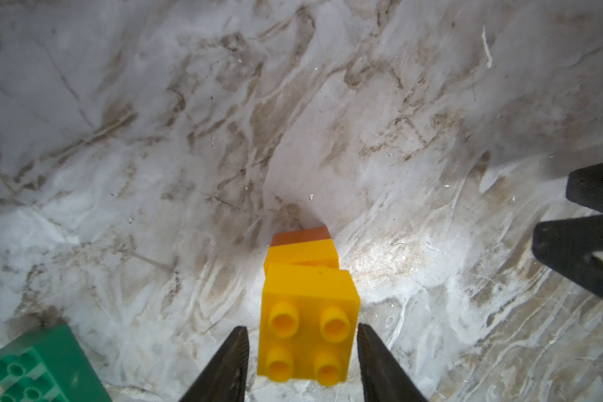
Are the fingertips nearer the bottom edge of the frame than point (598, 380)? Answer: no
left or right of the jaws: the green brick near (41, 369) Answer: left
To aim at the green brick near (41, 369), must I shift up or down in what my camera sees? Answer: down
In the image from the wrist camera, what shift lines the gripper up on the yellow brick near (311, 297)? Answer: 0.2 centimetres right and 3.3 centimetres up
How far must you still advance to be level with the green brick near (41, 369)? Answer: 1.4 centimetres
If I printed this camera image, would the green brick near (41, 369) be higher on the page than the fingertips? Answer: no
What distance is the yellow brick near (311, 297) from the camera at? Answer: 7.1 centimetres
